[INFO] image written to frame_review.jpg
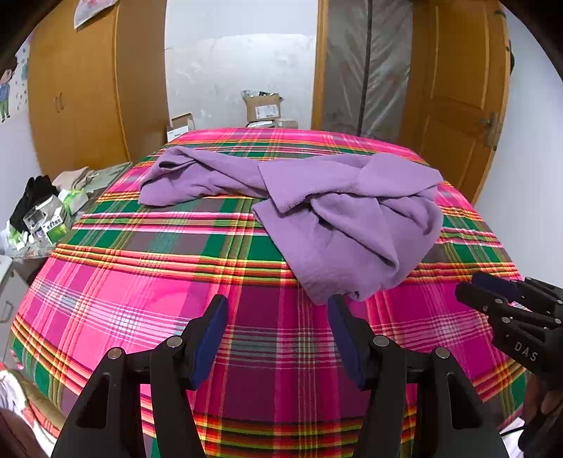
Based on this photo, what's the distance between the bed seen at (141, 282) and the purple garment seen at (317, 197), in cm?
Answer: ~19.7 centimetres
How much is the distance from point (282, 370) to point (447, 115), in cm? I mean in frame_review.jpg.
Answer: ~150.0 centimetres
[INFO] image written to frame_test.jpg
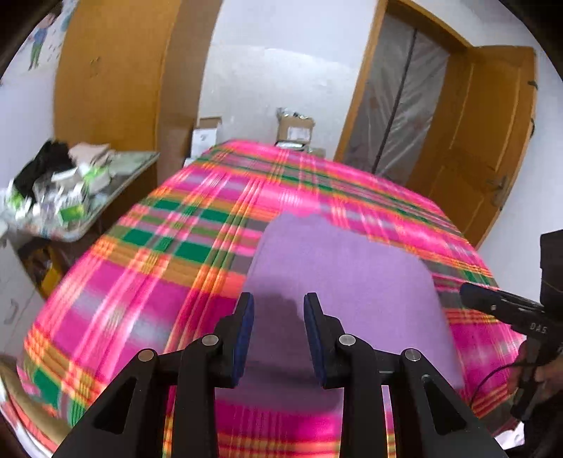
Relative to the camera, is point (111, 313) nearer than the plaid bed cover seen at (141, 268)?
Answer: yep
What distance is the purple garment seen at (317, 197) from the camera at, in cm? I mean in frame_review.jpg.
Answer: ~21.1 centimetres
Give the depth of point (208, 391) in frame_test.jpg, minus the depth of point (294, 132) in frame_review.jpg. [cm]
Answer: -52.2 centimetres
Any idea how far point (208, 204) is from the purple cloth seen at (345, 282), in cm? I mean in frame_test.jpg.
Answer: ~17.7 centimetres
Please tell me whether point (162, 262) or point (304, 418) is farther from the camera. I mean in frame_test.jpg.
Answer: point (162, 262)
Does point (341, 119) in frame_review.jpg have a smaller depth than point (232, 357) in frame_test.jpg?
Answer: nope
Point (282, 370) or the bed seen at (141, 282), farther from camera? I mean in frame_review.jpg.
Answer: the bed seen at (141, 282)
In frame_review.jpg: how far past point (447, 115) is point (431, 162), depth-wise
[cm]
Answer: ~26.8 centimetres
